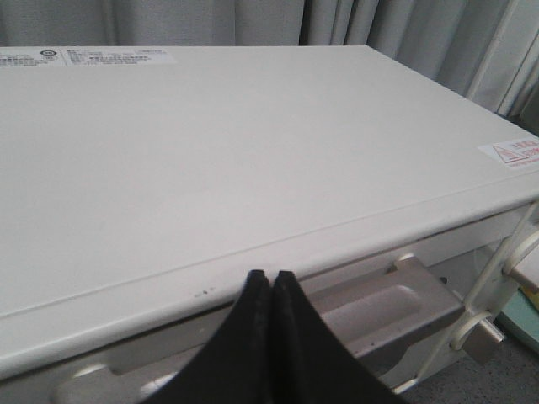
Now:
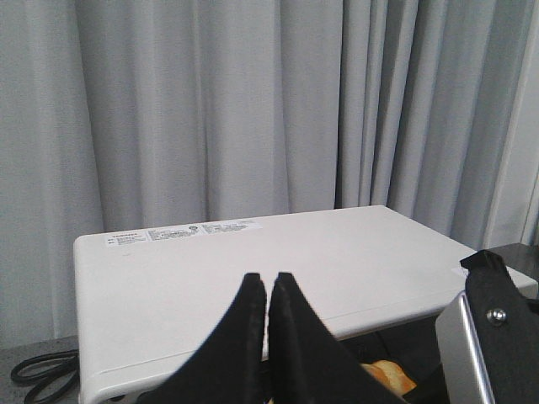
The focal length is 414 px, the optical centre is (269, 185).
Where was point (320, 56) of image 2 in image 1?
out of view
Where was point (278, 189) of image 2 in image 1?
[220, 14]
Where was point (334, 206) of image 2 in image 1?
[297, 50]
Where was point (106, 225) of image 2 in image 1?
out of view
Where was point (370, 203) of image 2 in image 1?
[343, 49]
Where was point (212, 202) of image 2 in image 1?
[119, 24]
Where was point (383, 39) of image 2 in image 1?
out of view
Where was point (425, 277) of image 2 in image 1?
[446, 163]
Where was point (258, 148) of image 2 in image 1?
out of view
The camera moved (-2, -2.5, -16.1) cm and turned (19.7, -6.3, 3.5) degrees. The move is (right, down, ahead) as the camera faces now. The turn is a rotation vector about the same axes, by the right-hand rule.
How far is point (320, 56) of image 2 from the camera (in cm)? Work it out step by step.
In image 1: out of view, so can't triangulate
Depth by eye ≈ 64.5 cm
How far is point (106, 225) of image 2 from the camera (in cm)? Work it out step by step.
In image 1: out of view, so can't triangulate
Depth by eye ≈ 55.7 cm
